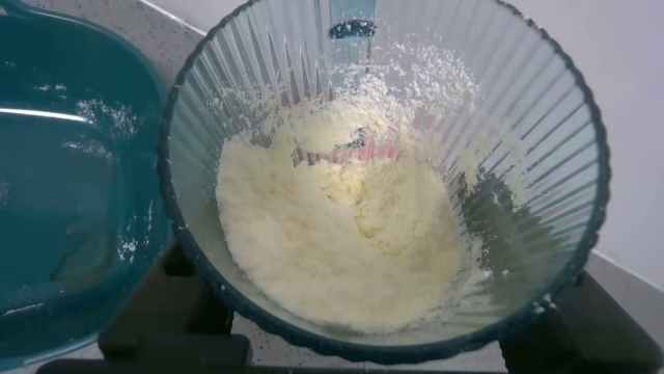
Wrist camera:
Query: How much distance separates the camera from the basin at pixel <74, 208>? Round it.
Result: Approx. 25 centimeters.
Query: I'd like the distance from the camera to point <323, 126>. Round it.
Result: Approx. 12 centimeters.
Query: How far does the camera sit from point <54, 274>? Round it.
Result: Approx. 24 centimeters.
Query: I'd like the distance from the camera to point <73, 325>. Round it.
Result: Approx. 21 centimeters.
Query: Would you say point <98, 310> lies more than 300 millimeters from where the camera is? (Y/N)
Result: N.
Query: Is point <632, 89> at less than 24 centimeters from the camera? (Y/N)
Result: N.
